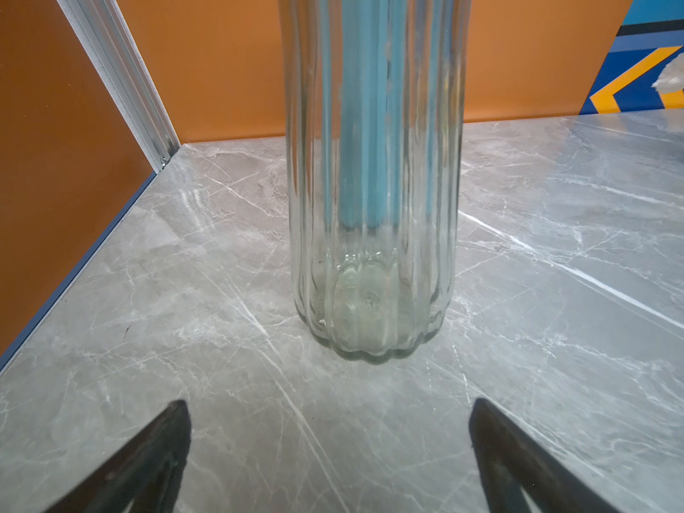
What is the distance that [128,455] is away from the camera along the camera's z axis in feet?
0.22

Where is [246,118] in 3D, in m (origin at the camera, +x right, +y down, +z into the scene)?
(-0.144, -0.195, 0.424)

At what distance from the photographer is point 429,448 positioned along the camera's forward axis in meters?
0.15

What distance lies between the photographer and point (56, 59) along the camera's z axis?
296 mm

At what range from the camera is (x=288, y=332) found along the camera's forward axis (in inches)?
7.96

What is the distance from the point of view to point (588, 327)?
0.19m

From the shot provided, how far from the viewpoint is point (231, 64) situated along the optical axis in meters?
0.38

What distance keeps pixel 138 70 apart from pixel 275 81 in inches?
7.26

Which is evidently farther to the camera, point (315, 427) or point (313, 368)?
point (313, 368)

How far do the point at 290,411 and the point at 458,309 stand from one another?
5.03 inches

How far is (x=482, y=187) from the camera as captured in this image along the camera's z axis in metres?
0.29

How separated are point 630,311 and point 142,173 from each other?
0.56m

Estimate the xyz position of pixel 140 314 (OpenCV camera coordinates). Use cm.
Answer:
(-15.9, 4.3, 22.1)

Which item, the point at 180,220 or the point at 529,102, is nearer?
the point at 180,220

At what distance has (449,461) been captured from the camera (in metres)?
0.15

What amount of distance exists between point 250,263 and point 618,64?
50.4 centimetres

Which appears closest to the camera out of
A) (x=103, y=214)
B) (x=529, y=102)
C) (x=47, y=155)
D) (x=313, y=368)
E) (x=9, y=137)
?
(x=313, y=368)
